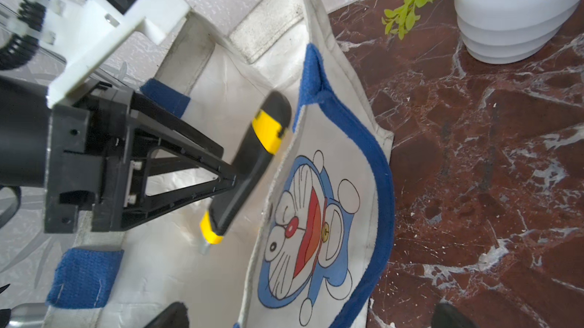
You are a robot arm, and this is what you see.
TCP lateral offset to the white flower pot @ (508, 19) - Right 0.201 m.
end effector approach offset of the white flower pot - 0.228 m.
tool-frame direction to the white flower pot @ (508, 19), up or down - Up.
